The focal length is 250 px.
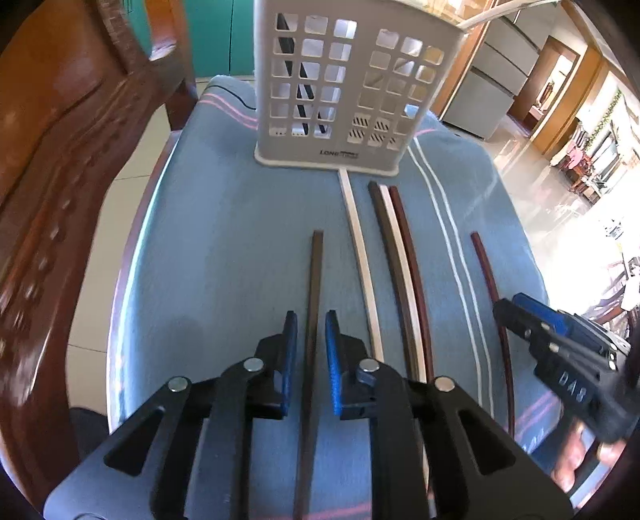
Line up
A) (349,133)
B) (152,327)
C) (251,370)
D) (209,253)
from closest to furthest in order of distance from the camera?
(251,370)
(152,327)
(209,253)
(349,133)

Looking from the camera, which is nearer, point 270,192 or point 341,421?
point 341,421

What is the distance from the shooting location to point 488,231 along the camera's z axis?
0.645 feet

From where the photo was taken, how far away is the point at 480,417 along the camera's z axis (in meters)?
0.048

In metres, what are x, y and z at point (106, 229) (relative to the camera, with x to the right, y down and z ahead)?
(-0.625, -0.087, 0.560)

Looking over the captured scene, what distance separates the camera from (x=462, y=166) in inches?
8.83

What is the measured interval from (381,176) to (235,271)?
0.152 metres

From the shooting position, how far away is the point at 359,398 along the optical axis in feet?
0.220

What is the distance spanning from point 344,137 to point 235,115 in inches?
4.41

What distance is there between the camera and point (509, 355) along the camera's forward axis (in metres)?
0.139

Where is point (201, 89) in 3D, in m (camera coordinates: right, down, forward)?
(-0.577, -0.900, 0.995)

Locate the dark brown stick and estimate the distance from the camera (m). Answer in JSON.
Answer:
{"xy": [316, 288], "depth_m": 0.148}

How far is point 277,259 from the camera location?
0.155 meters

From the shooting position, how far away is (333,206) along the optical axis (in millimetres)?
184

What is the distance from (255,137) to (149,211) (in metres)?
0.126

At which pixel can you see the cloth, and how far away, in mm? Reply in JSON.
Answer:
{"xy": [224, 256], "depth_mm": 147}

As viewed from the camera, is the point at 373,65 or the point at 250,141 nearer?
the point at 373,65

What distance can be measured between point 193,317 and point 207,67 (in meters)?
1.497

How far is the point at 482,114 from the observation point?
3.847ft
